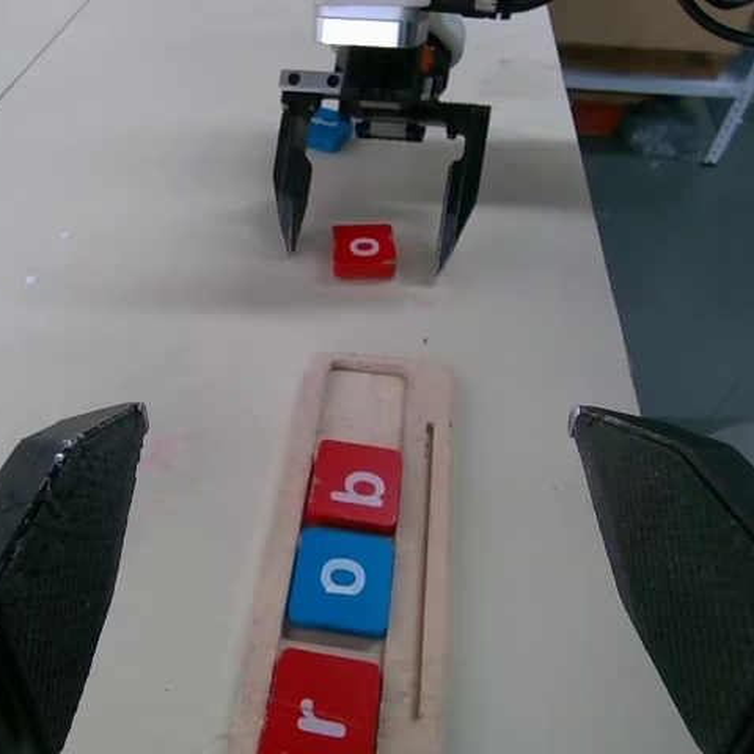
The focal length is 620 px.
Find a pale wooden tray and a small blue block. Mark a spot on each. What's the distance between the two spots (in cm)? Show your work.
Pale wooden tray: pixel (360, 399), depth ≈ 24.6 cm
Small blue block: pixel (343, 574), depth ≈ 19.6 cm
Offset across the image ≈ 5.5 cm
Depth offset = 24.6 − 19.6 = 5.0 cm
Distance = √(offset across the image² + depth offset²) = √(5.5² + 5.0²) = 7.4 cm
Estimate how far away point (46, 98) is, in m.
0.399
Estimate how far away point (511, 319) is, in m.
0.276
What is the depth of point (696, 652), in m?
0.070
